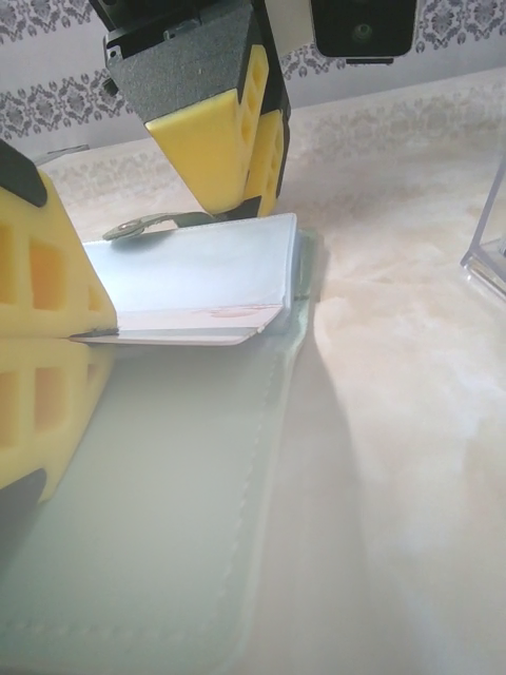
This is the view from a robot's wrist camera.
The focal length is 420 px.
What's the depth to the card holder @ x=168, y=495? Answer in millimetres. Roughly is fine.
72 mm
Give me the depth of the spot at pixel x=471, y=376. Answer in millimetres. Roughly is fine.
89 mm
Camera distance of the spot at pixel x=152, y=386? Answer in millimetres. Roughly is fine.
96 mm
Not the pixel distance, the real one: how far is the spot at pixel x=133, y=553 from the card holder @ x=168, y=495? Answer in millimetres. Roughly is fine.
10 mm
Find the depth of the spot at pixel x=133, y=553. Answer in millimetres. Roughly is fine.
65 mm
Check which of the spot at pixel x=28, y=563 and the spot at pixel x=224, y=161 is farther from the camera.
the spot at pixel x=224, y=161
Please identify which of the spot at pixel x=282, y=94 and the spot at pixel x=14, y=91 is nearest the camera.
the spot at pixel x=282, y=94
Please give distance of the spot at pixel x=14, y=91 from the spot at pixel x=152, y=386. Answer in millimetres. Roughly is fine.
839 mm
